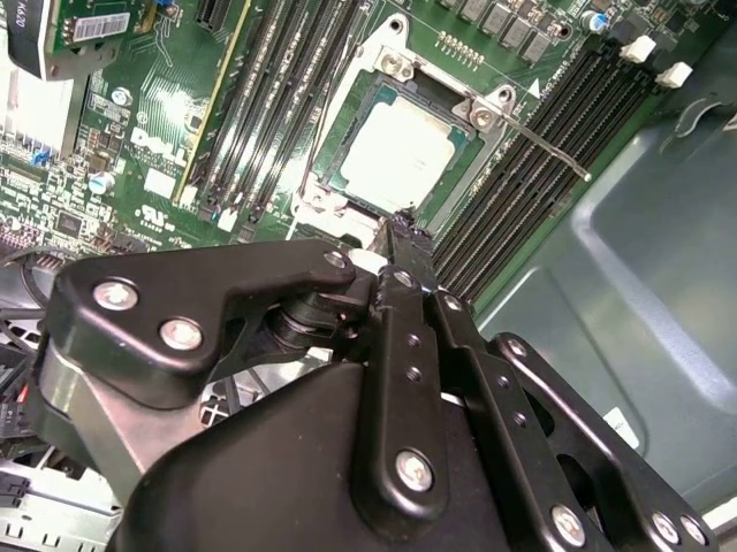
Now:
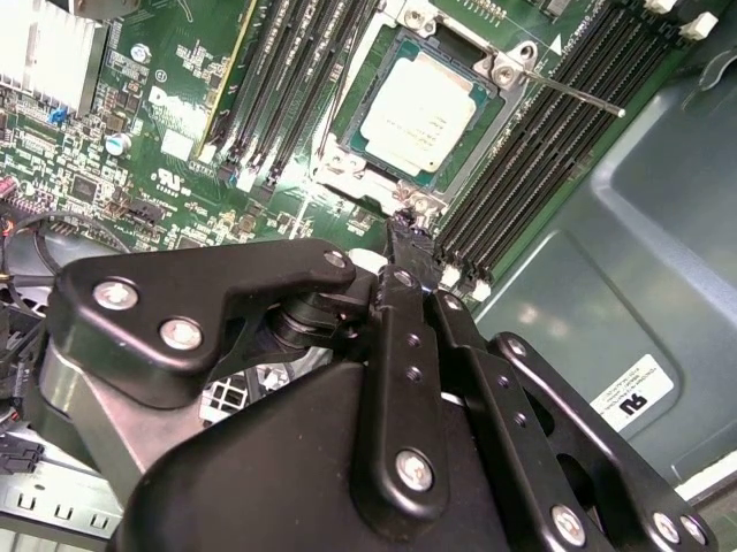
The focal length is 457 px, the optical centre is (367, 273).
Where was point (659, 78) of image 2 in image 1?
[638, 120]
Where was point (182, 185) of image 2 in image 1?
[166, 221]
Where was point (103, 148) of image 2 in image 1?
[86, 187]
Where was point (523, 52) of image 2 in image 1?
[501, 95]
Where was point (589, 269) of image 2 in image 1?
[566, 311]
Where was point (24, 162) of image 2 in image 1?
[10, 199]
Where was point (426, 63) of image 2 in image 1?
[404, 107]
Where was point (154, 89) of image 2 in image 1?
[136, 130]
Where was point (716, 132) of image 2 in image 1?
[690, 182]
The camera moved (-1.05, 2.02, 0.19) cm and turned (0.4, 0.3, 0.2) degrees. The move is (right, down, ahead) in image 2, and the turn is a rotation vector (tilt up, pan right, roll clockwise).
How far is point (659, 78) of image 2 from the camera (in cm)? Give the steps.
In image 1: (638, 120)
Lens distortion: small
Corrected for the turn = (638, 120) rotated by (-0.4, -0.3, -0.2) degrees = (634, 123)
Parallax in y = 123 - 78 = 45 px
Pixels from centre = 123 - 273 = -150 px
Depth = (focal length · move down - pixels from centre · move ahead) / parallax = (457 · 2.02 - (-150) · 0.19) / 45 = (923.14 - (-28.5)) / 45 = 951.64 / 45 = 21.1 cm
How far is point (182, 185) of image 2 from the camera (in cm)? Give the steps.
In image 1: (166, 221)
Lens distortion: small
Corrected for the turn = (166, 221) rotated by (-0.4, -0.3, -0.2) degrees = (163, 225)
Parallax in y = 225 - 185 = 40 px
Pixels from centre = 225 - 273 = -48 px
Depth = (focal length · move down - pixels from centre · move ahead) / parallax = (457 · 2.02 - (-48) · 0.19) / 40 = (923.14 - (-9.12)) / 40 = 932.26 / 40 = 23.3 cm
